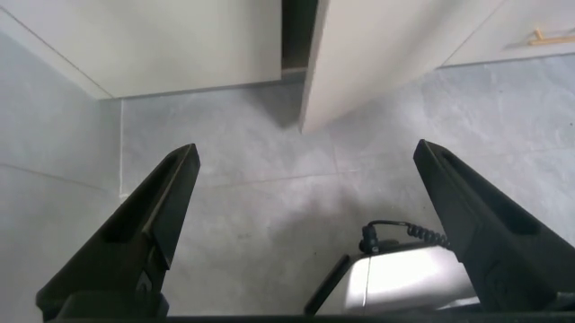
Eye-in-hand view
I'm trying to tell which is farther from the camera, the surface at x=105, y=48 or the surface at x=356, y=246.
=> the surface at x=356, y=246
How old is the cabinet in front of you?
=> I can't tell the cabinet's age from a photo.
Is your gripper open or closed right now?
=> My gripper is open, with its two fingers spread wide apart.
Which one is more in the foreground, the surface at x=263, y=207 or the surface at x=333, y=303?
=> the surface at x=333, y=303
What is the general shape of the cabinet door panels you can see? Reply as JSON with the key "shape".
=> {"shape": "rectangular"}
how far away is the grey floor at x=269, y=207 from the camera in this shot
A rough figure will do.
=> 73 cm
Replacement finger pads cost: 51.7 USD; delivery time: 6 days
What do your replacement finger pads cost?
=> 51.7 USD
